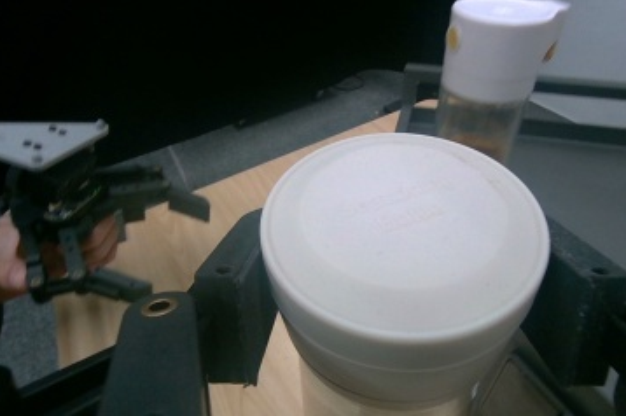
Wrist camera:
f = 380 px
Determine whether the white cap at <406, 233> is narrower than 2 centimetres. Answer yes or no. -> no
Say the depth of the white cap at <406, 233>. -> 7.1 centimetres
